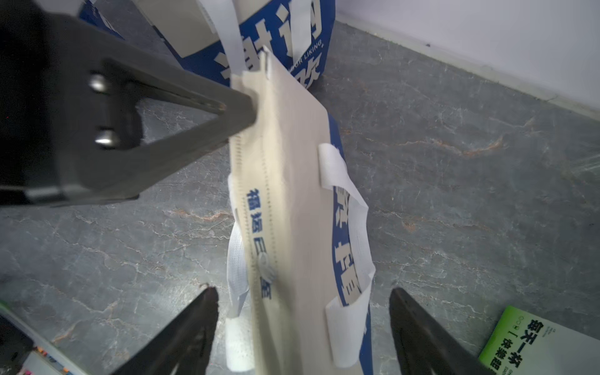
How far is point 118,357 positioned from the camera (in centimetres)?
31.3

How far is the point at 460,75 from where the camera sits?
1.294 ft

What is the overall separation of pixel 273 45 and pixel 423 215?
1.048ft

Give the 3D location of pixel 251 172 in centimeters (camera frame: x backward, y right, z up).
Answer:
(-11.2, -2.7, 0.5)

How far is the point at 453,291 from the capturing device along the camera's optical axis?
0.314m

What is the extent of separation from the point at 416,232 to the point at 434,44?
1.138 ft

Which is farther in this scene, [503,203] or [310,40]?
[503,203]

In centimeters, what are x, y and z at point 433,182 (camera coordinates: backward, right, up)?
(-35.1, 22.1, 0.0)

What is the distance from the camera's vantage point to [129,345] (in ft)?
1.036

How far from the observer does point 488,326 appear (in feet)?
0.991

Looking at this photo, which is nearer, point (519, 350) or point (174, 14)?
point (174, 14)

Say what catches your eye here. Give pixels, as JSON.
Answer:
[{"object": "white handles", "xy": [331, 169]}]

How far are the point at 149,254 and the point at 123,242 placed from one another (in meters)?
0.051

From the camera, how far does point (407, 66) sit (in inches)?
15.88

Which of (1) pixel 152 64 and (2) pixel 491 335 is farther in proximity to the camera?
(2) pixel 491 335

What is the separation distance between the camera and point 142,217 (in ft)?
1.178

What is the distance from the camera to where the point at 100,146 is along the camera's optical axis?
0.078m

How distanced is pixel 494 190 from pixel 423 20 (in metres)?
0.312
